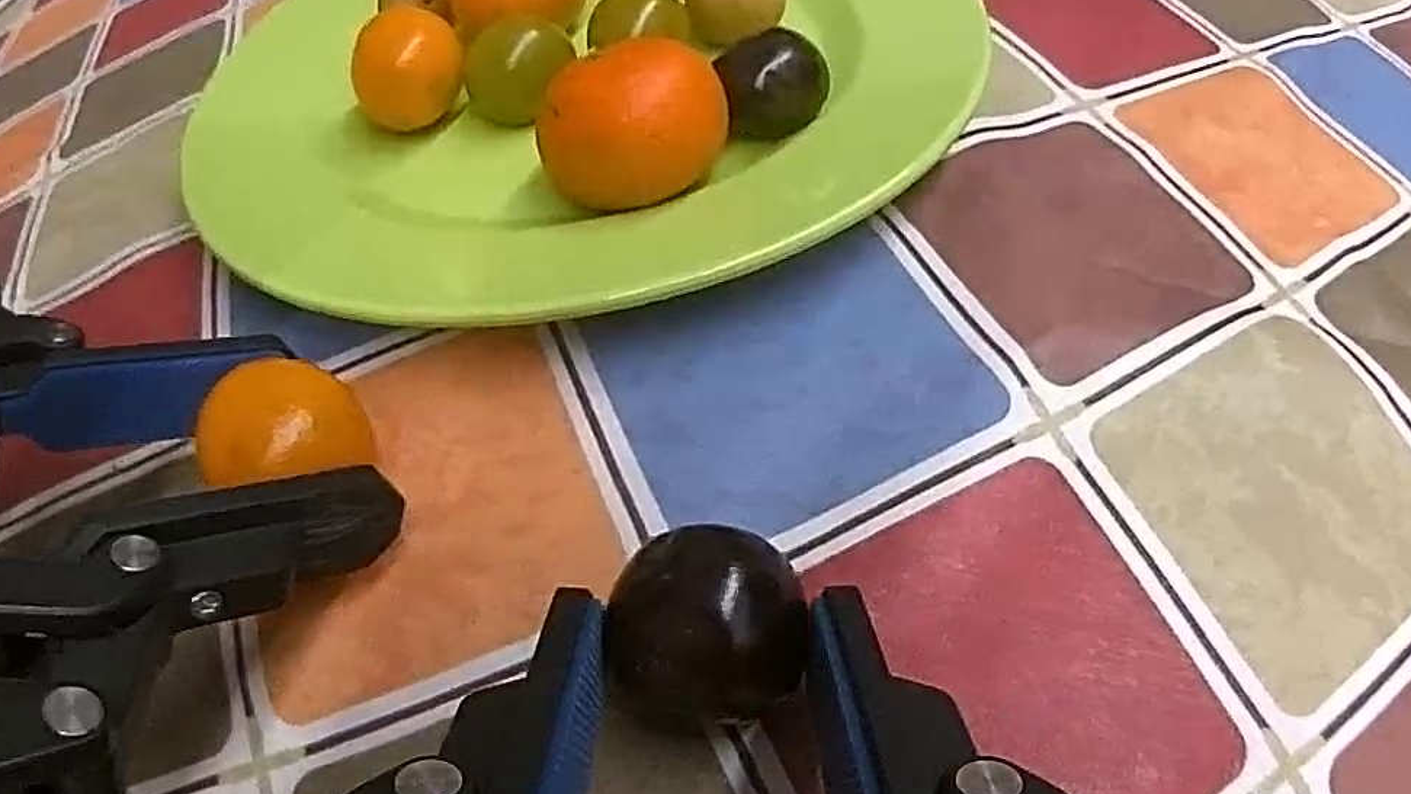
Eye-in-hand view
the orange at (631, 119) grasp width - 1.6 inches
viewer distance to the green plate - 7.5 inches
